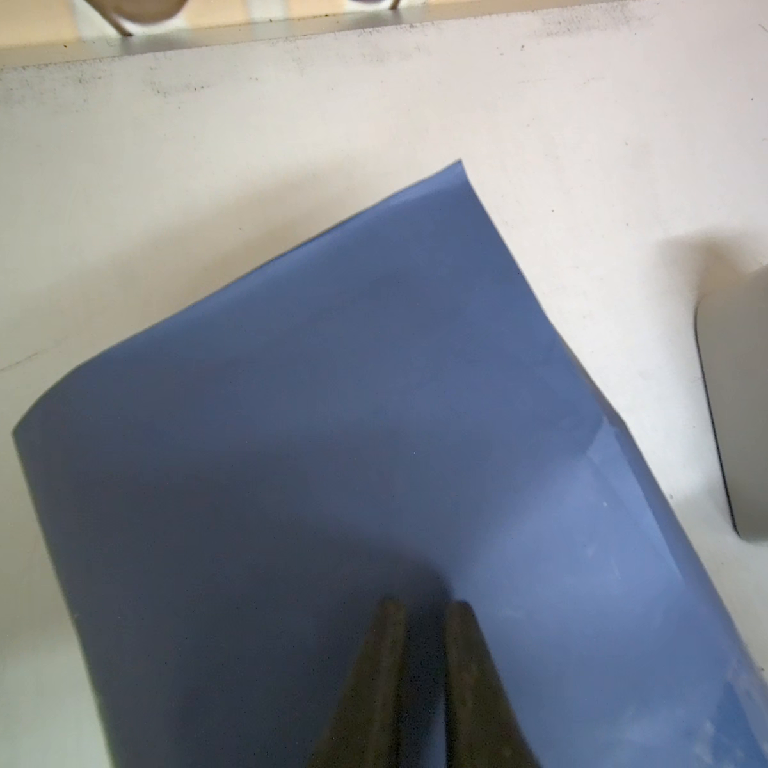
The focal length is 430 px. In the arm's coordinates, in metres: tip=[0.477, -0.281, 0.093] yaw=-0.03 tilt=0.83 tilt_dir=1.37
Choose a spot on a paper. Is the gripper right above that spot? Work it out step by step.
Paper: at (355, 436)
Spot straight below the gripper: (428, 624)
Error right in the picture ≈ -0.017 m
Error up in the picture ≈ 0.040 m
Picture right, in the arm's axes = (cos(yaw), sin(yaw)) = (cos(-0.03), sin(-0.03)) = (1.000, -0.030)
Picture up, in the arm's axes = (-sin(yaw), cos(yaw)) = (0.030, 1.000)
Move = error right * picture right + error up * picture up = -0.017 * (1.000, -0.030) + 0.040 * (0.030, 1.000) = (-0.016, 0.041) m
Goal = tip + move = (0.477, -0.281) + (-0.016, 0.041) = (0.461, -0.240) m
Distance to move = sqrt((-0.016)^2 + 0.041^2) = 0.044 m
Lined up (within 0.02 m)? 0.044 >= 0.02, so no
